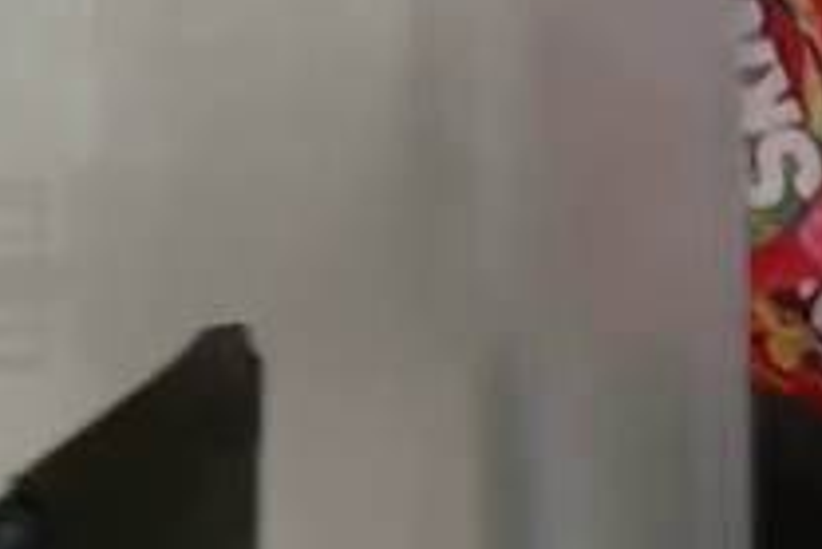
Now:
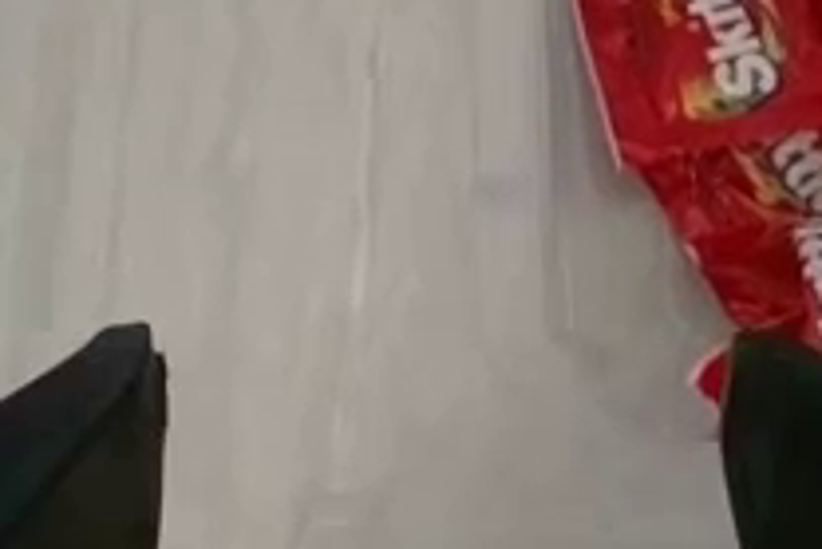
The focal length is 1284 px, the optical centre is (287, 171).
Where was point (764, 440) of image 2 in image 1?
on the gripper
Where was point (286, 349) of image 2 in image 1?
out of view
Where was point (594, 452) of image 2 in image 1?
out of view
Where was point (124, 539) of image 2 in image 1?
on the gripper
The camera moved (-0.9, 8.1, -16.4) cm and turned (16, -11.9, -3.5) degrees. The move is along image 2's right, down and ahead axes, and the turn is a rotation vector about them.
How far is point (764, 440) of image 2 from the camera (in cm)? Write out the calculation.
Same point in image 1: it moves with the camera, so can't triangulate
Depth ≈ 9.5 cm
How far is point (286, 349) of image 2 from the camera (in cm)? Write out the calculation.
Same point in image 1: out of view, so can't triangulate
Depth ≈ 35.0 cm
